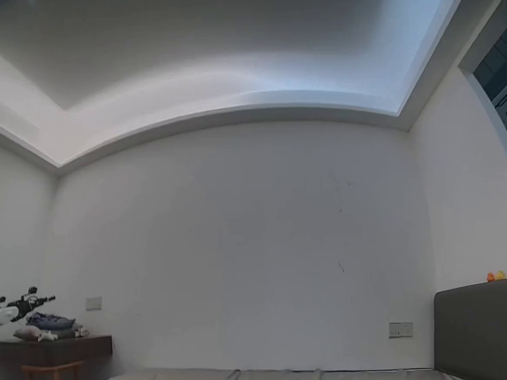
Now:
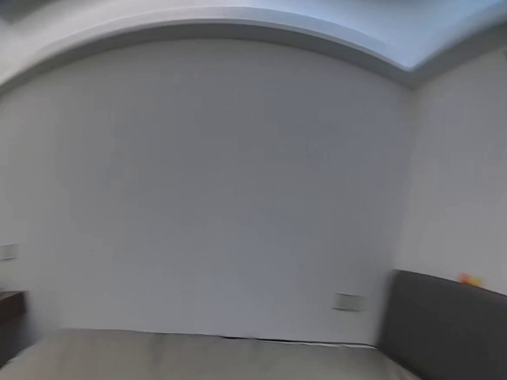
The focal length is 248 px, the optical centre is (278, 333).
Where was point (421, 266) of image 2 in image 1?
[456, 283]
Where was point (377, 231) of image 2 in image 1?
[413, 263]
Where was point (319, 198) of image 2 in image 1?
[359, 243]
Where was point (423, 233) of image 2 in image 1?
[452, 253]
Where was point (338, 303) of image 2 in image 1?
[392, 332]
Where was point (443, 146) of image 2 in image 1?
[447, 173]
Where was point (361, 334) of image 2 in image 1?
[418, 359]
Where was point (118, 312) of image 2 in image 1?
[198, 353]
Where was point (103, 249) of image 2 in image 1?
[184, 300]
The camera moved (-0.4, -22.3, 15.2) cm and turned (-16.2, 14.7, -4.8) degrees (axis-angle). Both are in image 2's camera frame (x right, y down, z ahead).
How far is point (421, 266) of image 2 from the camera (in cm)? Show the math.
In image 1: (456, 283)
Lens distortion: too large to triangulate
Estimated depth ~ 116.4 cm
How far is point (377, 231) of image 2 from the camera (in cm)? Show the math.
In image 1: (413, 263)
Lens distortion: too large to triangulate
Estimated depth ~ 132.3 cm
